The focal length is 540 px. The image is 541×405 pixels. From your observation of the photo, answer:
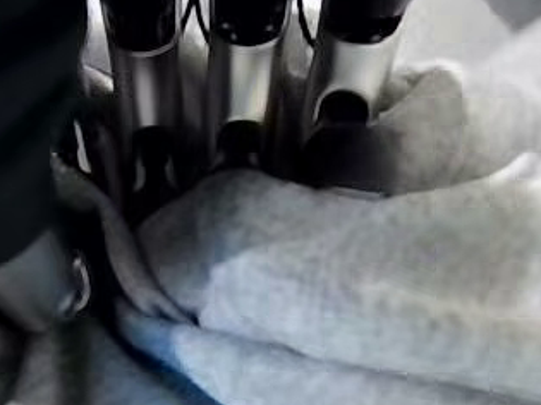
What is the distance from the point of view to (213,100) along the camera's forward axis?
0.103m

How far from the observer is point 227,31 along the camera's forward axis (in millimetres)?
96

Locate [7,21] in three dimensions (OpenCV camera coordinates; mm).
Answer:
(-27, -18, 54)

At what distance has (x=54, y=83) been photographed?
0.065 m

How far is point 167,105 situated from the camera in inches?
3.99

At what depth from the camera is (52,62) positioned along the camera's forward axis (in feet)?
0.206

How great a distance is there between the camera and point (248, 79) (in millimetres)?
100

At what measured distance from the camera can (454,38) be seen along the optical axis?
0.371m

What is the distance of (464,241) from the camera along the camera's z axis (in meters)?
0.094

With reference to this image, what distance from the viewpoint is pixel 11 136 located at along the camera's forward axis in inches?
2.57
